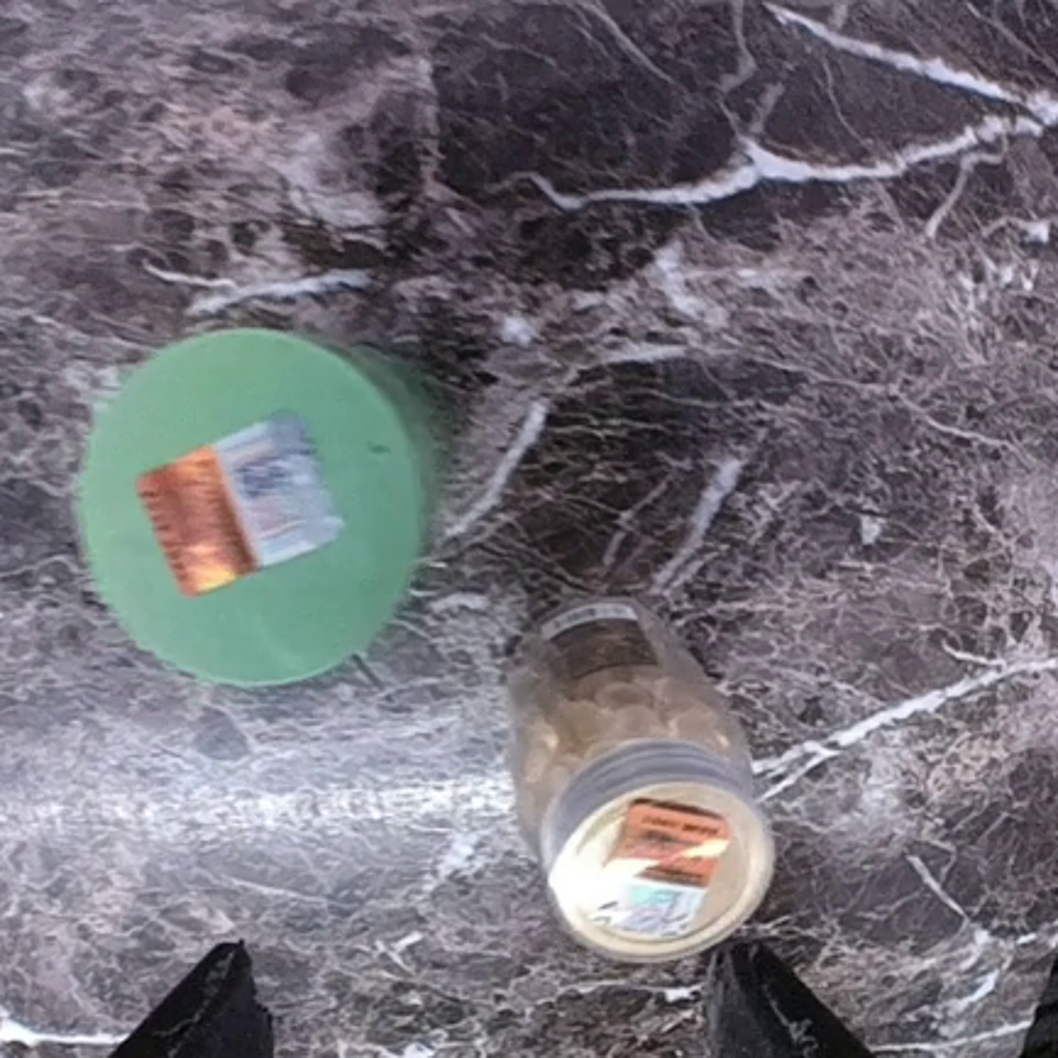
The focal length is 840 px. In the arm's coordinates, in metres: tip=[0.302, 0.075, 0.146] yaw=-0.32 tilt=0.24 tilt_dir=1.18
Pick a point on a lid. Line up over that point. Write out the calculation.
Lid: pixel (255, 477)
Going straight down, the gripper lands at: (480, 655)
Offset right in the image ≈ -0.030 m
Offset up in the image ≈ 0.059 m
Image right, in the arm's axes = (cos(yaw), sin(yaw)) = (cos(-0.32), sin(-0.32)) = (0.949, -0.315)
Image up, in the arm's axes = (-sin(yaw), cos(yaw)) = (0.315, 0.949)
Move = offset right · image right + offset up · image up = -0.030 · (0.949, -0.315) + 0.059 · (0.315, 0.949) = (-0.010, 0.065) m
New position = tip + move = (0.302, 0.075) + (-0.010, 0.065) = (0.292, 0.140) m
Length of the move = √((-0.010)² + 0.065²) = 0.066 m
Lined up before moving (within 0.02 m)? 0.066 ≥ 0.02, so no
